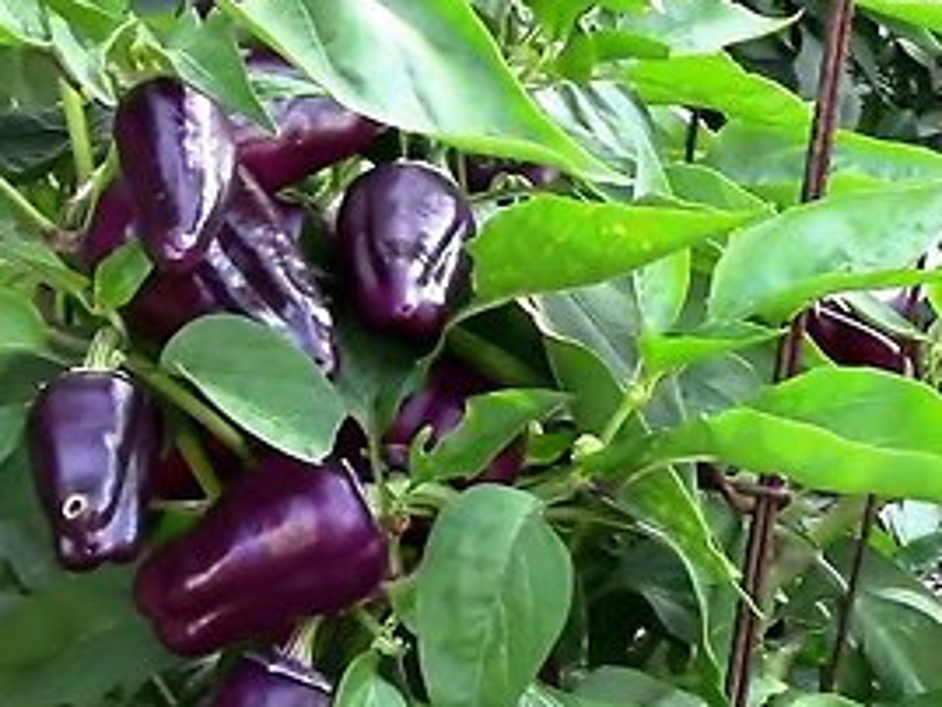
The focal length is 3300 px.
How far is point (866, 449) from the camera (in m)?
1.10
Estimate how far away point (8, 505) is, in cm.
118.8
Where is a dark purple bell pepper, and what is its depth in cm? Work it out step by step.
Pixel: (264, 558)
Endpoints: (145, 614), (369, 509)
Size in the image = sqrt((369 - 145)^2 + (614 - 509)^2) = 247 px
Physical size ≈ 8.5 cm
Distance = focal length * physical size / size in the image = 3300 * 8.5 / 247 = 113.6 cm
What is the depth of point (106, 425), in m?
1.09
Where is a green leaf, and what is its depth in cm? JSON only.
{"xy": [877, 446], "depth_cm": 111.4}
